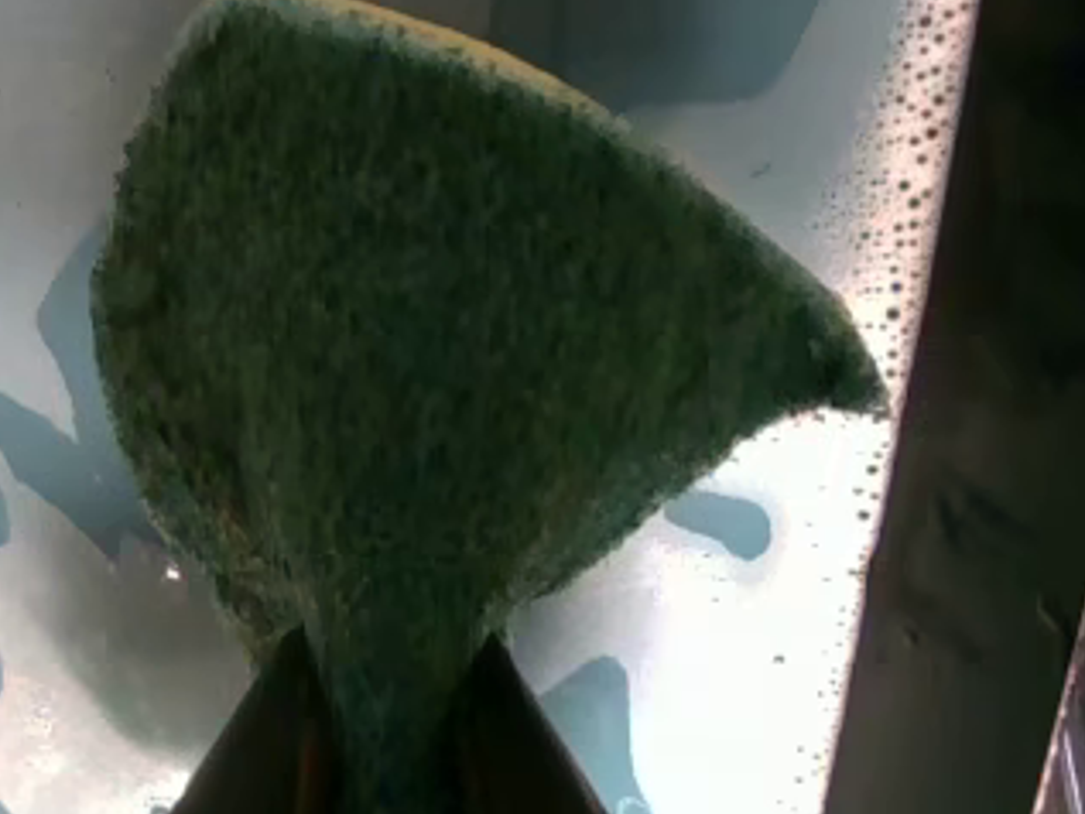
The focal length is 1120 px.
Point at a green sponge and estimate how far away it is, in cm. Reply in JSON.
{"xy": [460, 330], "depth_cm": 8.1}
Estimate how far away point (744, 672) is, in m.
0.14
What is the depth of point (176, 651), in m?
0.14
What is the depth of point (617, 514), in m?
0.09
